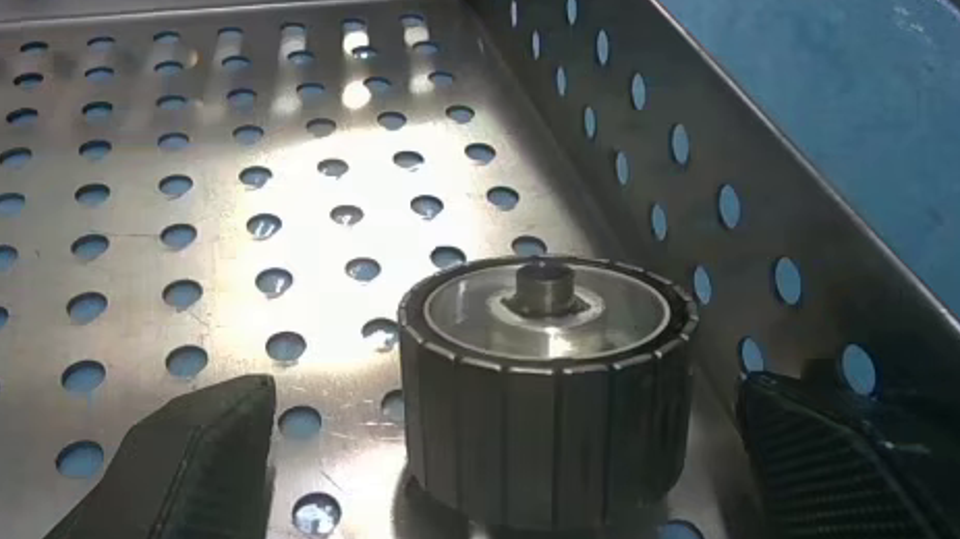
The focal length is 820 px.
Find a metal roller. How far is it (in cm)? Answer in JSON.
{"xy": [544, 390], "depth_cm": 9.0}
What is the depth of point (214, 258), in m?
0.142
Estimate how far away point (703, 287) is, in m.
0.123
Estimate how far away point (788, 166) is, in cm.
10.2
